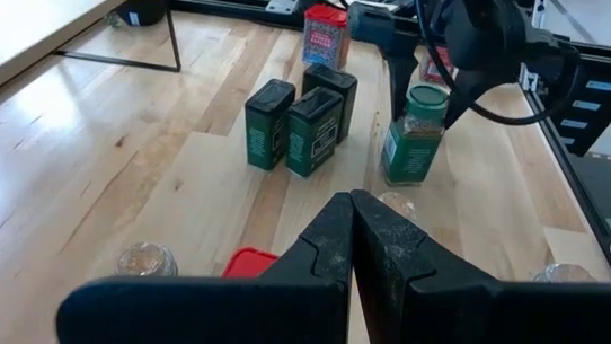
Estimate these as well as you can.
If we want the green lid and the green-lidded spice jar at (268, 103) less likely to touch, which way should the green-lidded spice jar be nudged sideways in the picture, left or right?
A. right B. left
B. left
In the camera's view, should the gripper head right or left to get from the green-lidded spice jar to the green lid?
A. left B. right
B. right
